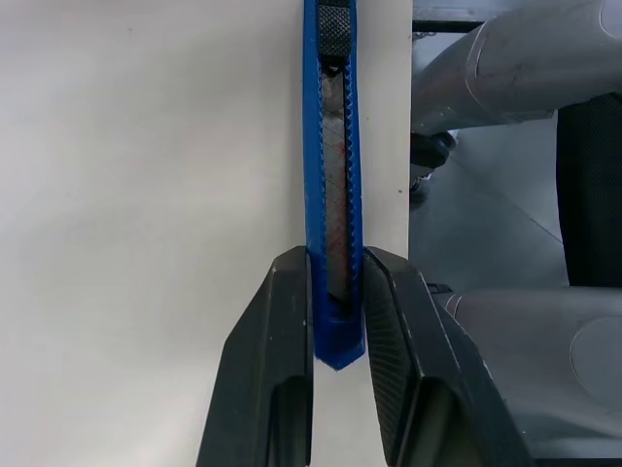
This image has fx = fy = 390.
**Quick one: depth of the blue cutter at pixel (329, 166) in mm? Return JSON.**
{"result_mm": 98}

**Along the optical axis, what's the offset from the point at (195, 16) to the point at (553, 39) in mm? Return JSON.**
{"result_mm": 171}

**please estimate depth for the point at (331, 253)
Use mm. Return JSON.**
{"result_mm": 96}

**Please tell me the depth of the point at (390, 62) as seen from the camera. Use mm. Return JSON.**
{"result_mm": 109}

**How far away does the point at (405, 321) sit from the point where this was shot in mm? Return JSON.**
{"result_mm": 66}

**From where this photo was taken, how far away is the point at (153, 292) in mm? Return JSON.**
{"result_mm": 105}

